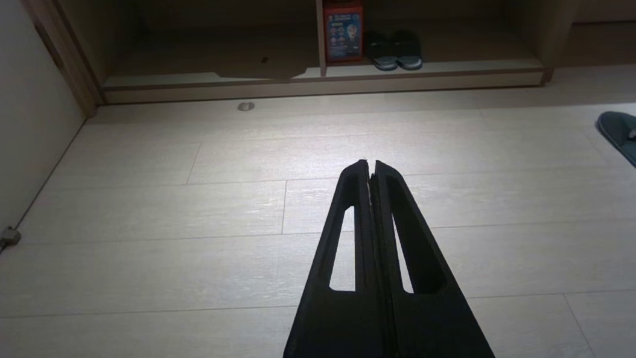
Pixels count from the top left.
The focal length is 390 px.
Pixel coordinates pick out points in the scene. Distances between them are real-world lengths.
Q: distance between point (433,35) and point (507,114)? 1.6 ft.
What's the camera's distance to point (507,114)? 4.2 ft.
What's the length of the vector from point (303,137) to point (598,206)? 2.8 ft.
Distance from point (627,128) to point (260,150)? 3.7 ft.
From this vantage point, how far off is point (598,206)? 3.2 ft.
Estimate depth: point (160,3). 5.6 ft.
